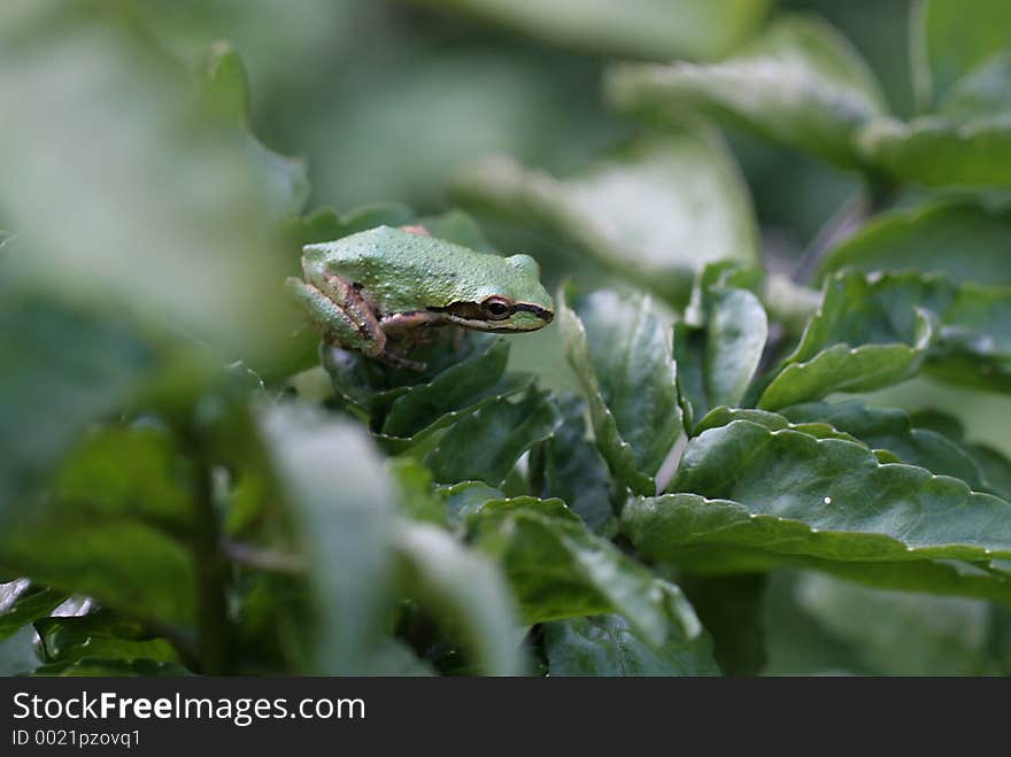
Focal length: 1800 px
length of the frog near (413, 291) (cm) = 3.5
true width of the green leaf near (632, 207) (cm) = 2.1
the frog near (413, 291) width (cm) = 1.9
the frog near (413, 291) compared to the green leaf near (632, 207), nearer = frog
